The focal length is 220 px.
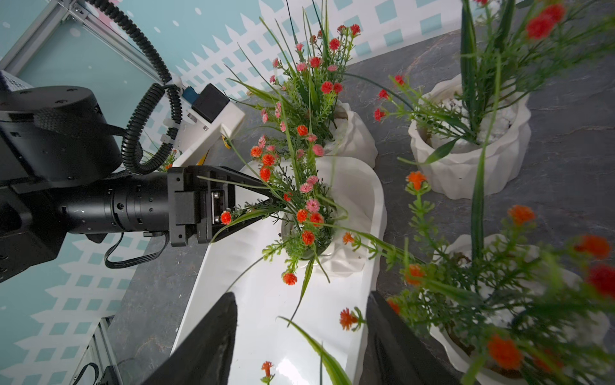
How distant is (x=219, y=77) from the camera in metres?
0.659

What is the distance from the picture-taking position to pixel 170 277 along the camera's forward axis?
1.695 ft

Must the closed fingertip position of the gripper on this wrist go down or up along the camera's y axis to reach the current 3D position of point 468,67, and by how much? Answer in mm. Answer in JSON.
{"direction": "up", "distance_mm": 125}

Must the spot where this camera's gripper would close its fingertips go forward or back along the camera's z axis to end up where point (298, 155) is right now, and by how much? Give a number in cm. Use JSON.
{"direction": "forward", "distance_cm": 8.3}

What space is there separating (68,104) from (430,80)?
388 mm

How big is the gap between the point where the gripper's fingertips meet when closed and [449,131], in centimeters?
17.2

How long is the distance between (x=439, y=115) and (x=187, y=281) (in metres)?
0.525

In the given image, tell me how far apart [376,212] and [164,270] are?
1.884ft

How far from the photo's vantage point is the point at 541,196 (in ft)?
0.632

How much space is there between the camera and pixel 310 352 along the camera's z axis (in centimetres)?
25.6

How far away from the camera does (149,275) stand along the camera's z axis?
584mm

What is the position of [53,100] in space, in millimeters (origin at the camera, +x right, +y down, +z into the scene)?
(-184, -59, 158)

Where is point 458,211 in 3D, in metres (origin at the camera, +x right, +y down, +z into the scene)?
(0.163, 0.024, 0.225)

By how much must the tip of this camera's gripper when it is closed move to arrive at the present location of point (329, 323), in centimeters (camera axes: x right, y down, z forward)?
(3.1, 10.0, 16.1)

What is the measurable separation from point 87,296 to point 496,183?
97.1cm

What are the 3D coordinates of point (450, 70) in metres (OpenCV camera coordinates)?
(0.199, -0.147, 0.289)

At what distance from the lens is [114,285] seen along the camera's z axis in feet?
2.218

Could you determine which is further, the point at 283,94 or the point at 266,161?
the point at 283,94

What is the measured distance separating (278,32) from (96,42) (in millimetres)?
570

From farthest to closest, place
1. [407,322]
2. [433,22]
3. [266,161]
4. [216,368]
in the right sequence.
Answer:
[433,22]
[266,161]
[407,322]
[216,368]

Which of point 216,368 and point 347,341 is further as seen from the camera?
point 347,341

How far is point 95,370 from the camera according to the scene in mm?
510

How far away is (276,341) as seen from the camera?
11.34 inches

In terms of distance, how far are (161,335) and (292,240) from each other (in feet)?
1.542

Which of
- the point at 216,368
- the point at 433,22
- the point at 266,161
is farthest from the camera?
the point at 433,22

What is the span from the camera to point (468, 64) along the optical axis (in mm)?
142

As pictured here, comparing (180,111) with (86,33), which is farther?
(86,33)
